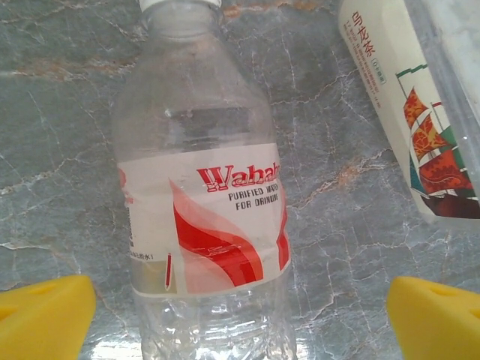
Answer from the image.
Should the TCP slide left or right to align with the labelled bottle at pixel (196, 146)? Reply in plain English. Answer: Left, that's it.
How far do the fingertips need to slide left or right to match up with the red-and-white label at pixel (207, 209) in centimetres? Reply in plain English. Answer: 1.0 cm left or so.
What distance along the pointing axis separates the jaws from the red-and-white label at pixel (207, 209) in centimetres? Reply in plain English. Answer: 0.9 cm forward.
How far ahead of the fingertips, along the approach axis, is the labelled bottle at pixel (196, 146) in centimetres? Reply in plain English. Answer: Close to 1.7 cm.
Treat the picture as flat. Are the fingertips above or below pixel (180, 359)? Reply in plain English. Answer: The fingertips appear above pixel (180, 359) in the picture.
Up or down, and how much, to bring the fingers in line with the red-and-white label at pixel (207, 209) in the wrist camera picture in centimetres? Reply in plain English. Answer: The red-and-white label at pixel (207, 209) is 2.4 cm up.
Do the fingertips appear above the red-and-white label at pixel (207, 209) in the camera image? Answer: No.
